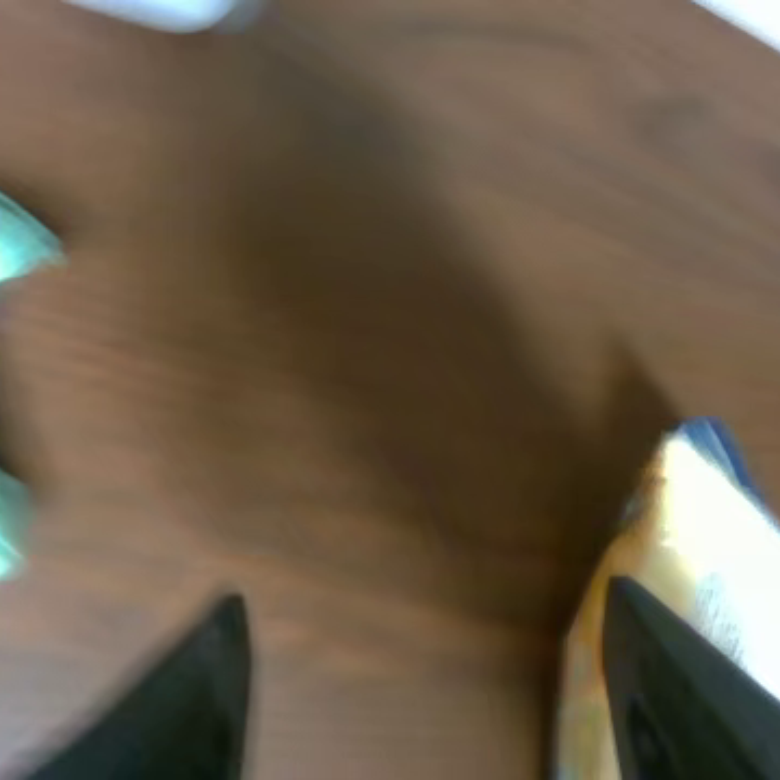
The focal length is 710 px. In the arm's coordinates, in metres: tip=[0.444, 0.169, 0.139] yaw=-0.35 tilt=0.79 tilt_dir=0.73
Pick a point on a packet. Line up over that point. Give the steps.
Packet: at (755, 618)
Going straight down, the gripper lands at: (217, 598)
Gap right in the image ≈ 0.183 m
Gap up in the image ≈ -0.008 m
Image right, in the arm's axes = (cos(yaw), sin(yaw)) = (cos(-0.35), sin(-0.35)) = (0.939, -0.343)
Image up, in the arm's axes = (-sin(yaw), cos(yaw)) = (0.343, 0.939)
Move = gap right · image right + gap up · image up = 0.183 · (0.939, -0.343) + (-0.008) · (0.343, 0.939) = (0.169, -0.070) m
Target = tip + move = (0.444, 0.169) + (0.169, -0.070) = (0.613, 0.099) m
Distance to move = √(0.169² + (-0.070)²) = 0.183 m
Lined up before the move (within 0.02 m)? 0.183 ≥ 0.02, so no
